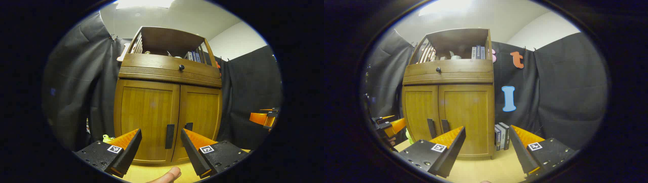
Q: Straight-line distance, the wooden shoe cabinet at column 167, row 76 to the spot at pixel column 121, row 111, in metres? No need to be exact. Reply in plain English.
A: I'd say 0.25 metres.
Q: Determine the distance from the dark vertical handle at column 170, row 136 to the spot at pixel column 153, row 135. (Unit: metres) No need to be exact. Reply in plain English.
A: Straight line: 0.07 metres.
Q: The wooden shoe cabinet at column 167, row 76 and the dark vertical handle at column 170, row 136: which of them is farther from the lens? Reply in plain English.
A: I think the wooden shoe cabinet.
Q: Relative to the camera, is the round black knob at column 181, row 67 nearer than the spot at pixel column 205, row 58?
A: Yes.
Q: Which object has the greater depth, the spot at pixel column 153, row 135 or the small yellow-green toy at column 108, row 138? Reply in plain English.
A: The small yellow-green toy at column 108, row 138, I'd say.
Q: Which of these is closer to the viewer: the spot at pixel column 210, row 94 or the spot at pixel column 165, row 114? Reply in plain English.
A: The spot at pixel column 165, row 114 is in front.
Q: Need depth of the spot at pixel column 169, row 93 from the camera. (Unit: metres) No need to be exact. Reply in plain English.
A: The camera is 0.32 metres from the spot at pixel column 169, row 93.
